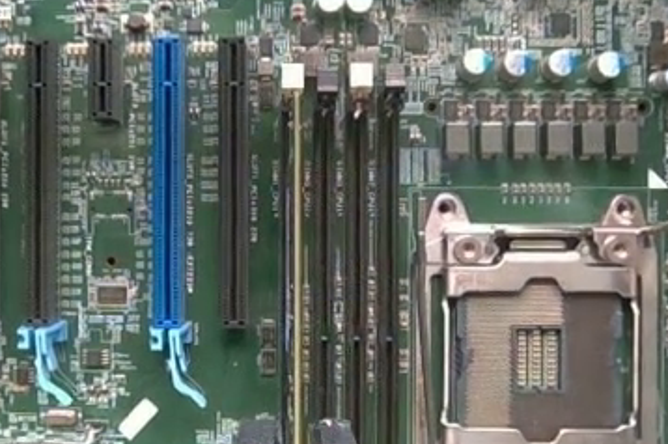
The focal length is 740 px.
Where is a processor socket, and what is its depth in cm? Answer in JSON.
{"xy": [540, 316], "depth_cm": 22.9}
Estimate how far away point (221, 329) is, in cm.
23.6
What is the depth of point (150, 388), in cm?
23.6
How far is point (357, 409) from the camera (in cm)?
23.1
